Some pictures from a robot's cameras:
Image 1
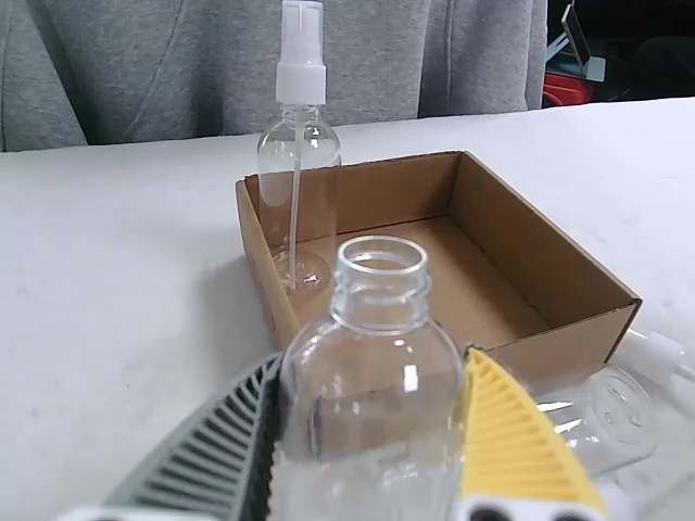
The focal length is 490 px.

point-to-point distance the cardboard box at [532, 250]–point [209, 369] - 19.4cm
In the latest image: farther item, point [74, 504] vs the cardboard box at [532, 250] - the cardboard box at [532, 250]
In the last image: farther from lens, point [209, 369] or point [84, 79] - point [84, 79]
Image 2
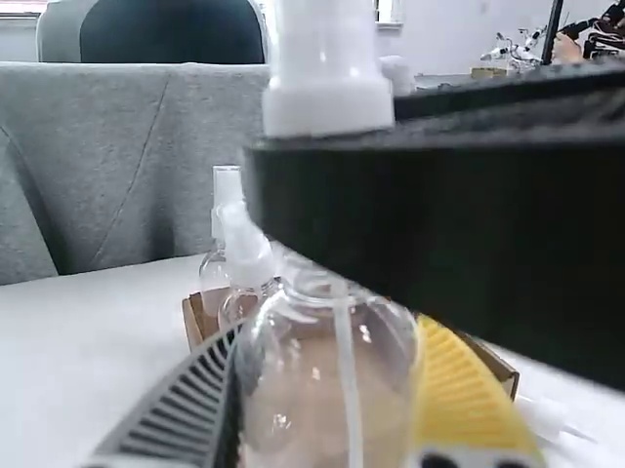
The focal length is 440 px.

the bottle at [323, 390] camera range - 9.1cm
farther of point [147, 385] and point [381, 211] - point [147, 385]
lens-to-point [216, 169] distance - 26.8cm
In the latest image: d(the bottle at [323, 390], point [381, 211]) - 4.9cm
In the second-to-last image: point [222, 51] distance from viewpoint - 44.2cm
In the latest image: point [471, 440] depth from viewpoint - 7.6cm
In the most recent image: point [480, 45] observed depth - 287.9cm
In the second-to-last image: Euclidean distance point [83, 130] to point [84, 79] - 5.6cm
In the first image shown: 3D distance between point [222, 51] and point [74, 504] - 37.6cm
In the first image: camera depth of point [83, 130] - 48.4cm
